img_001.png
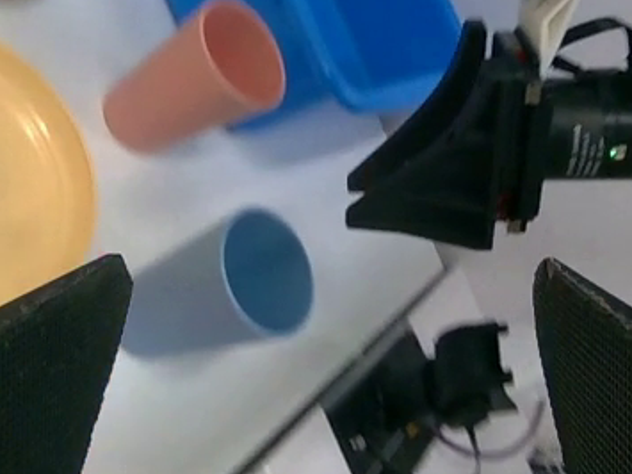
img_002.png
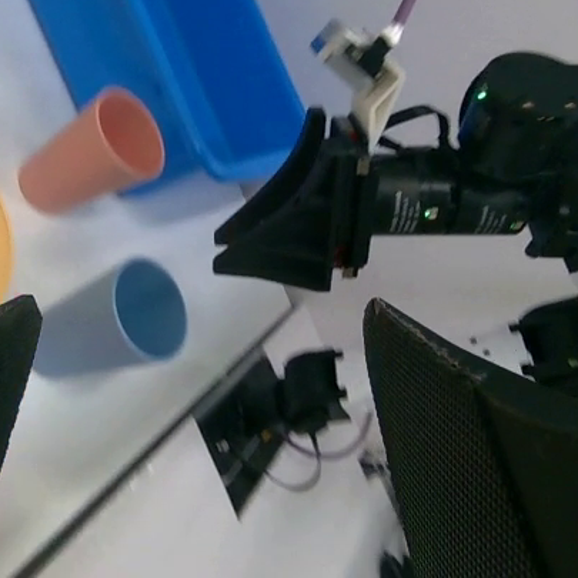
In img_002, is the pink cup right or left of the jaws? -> Left
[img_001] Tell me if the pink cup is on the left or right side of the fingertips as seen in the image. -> Left
